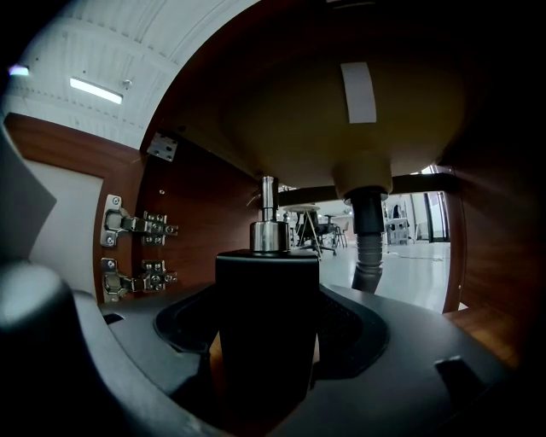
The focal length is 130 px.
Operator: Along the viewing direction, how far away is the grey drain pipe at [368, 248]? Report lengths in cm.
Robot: 13 cm
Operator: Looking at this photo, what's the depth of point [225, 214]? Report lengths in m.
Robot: 0.29 m
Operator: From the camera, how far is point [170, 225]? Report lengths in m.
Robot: 0.18 m
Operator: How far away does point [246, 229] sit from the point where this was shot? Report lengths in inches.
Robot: 14 in
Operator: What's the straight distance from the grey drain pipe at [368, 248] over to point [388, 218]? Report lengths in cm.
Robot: 545 cm
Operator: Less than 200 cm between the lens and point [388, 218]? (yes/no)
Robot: no
